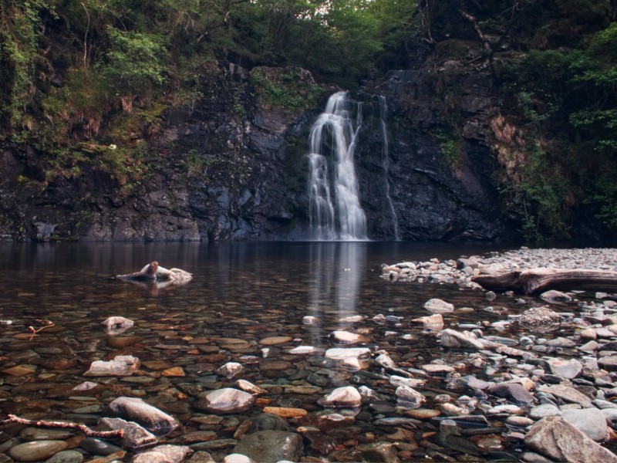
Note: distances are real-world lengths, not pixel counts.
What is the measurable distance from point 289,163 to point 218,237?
571 cm

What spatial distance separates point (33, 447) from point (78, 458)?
0.23 metres

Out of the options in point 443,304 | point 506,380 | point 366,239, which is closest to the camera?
point 506,380

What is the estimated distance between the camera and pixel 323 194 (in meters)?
21.9

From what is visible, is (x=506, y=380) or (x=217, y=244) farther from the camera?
(x=217, y=244)

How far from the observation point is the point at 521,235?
68.0 feet

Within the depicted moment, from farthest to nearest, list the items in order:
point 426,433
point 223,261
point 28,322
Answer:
point 223,261 > point 28,322 > point 426,433

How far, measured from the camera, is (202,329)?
397 centimetres

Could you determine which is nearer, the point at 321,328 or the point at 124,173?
the point at 321,328

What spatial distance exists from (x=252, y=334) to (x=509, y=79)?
23.3 metres

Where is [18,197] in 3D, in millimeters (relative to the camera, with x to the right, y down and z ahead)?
(-11472, -1356, 16531)

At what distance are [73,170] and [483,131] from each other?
19.9 m

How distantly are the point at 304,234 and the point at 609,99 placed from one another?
15785 mm

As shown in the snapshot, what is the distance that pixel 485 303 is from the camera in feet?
17.9

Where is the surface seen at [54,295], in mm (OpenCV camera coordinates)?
(-3374, 845, 5555)

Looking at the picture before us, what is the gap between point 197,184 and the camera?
67.4ft

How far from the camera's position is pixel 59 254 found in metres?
11.6

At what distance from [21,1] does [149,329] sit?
62.7 ft

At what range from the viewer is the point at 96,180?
1853cm

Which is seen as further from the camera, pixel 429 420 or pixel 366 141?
pixel 366 141

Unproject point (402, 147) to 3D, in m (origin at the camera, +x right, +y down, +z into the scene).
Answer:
(5.20, -4.65, 23.03)

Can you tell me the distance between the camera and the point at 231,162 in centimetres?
2169

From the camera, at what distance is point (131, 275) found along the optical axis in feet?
23.9
